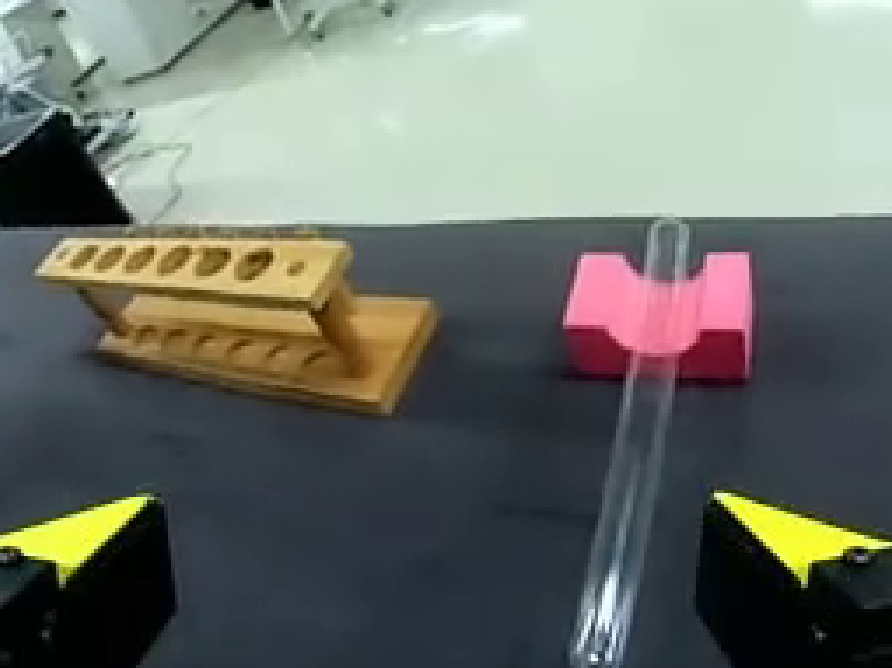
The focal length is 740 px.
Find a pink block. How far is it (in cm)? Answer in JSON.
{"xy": [606, 316], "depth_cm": 31.1}
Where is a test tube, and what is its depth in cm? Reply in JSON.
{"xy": [652, 375], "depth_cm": 30.6}
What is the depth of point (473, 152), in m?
2.061
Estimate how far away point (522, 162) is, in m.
1.956
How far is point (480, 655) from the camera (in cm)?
24.7
